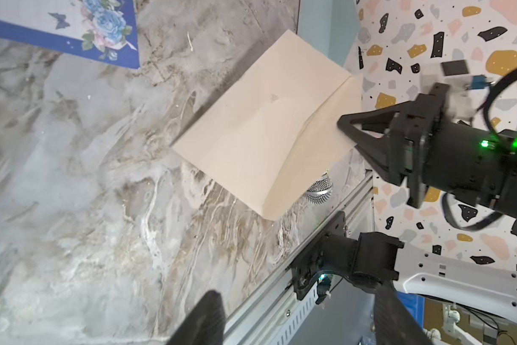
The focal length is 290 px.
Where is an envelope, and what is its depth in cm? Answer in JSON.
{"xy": [264, 142], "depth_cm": 30.5}
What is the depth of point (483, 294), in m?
0.381
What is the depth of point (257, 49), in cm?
38.2
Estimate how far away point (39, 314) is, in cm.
20.1
